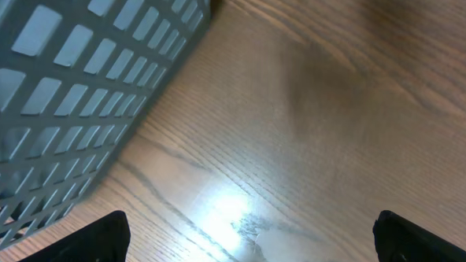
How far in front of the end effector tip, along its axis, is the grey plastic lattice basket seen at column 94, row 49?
Roughly 10cm.
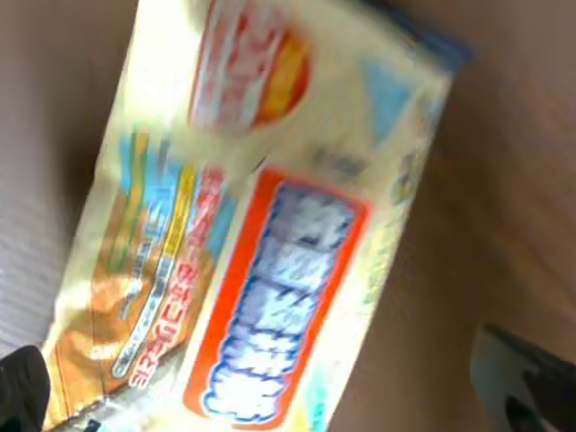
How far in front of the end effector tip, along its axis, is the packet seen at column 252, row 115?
Roughly 6cm.
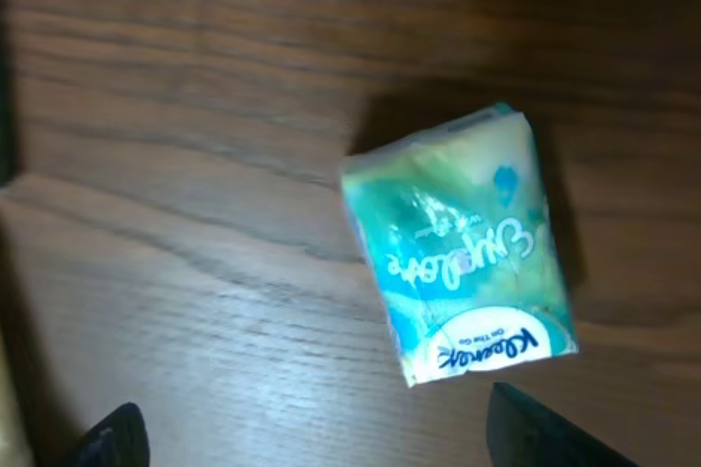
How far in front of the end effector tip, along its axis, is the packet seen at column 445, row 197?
Roughly 5cm.
